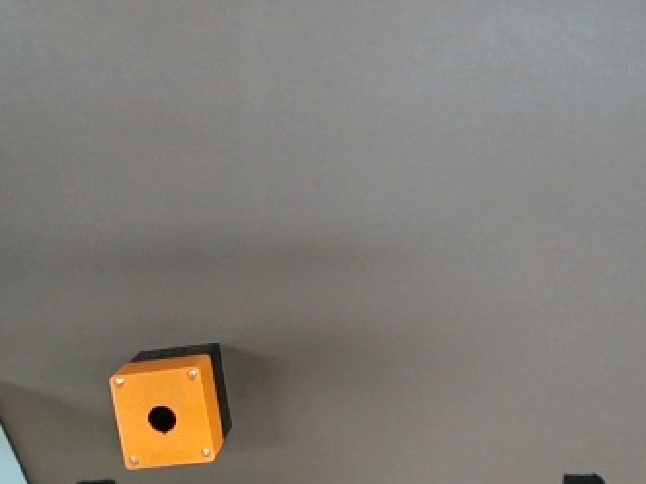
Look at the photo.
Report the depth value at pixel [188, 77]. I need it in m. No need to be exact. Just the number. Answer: 0.62
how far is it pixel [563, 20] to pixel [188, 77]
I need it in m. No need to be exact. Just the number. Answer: 0.31
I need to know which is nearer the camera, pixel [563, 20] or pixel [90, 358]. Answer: pixel [563, 20]
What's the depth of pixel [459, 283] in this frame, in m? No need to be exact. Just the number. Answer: 0.63
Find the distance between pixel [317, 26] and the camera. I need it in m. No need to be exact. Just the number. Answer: 0.61
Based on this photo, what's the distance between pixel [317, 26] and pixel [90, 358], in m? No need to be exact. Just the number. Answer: 0.34
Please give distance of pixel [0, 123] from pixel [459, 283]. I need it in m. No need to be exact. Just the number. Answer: 0.40
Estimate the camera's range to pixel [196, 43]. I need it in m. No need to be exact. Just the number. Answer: 0.62
